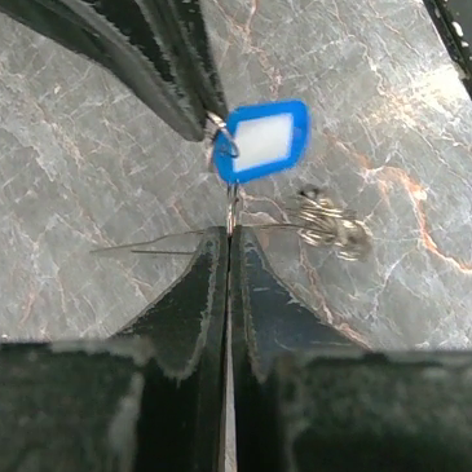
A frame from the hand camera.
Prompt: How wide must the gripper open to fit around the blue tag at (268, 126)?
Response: The real-world width of the blue tag at (268, 126) is close to 2.0 centimeters.

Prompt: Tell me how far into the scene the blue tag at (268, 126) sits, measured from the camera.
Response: The range from the camera to the blue tag at (268, 126) is 15.5 centimeters.

